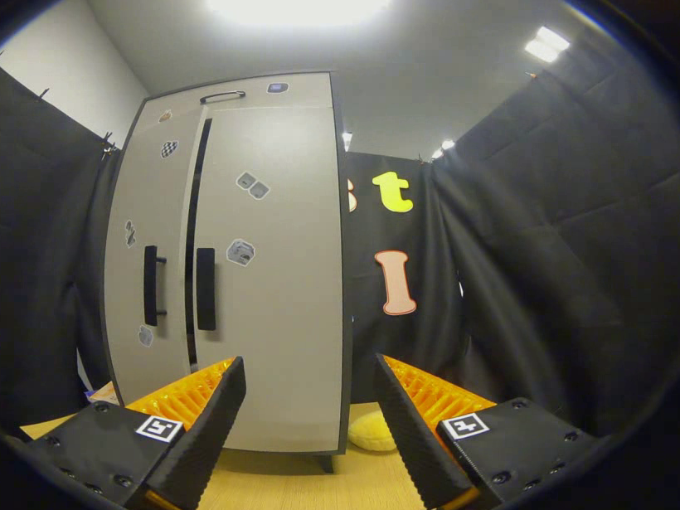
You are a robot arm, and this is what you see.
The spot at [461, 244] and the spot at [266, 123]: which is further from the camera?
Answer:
spot at [461, 244]
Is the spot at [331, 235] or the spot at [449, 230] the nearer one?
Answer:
spot at [331, 235]
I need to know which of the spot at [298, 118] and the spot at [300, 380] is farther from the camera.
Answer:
spot at [298, 118]
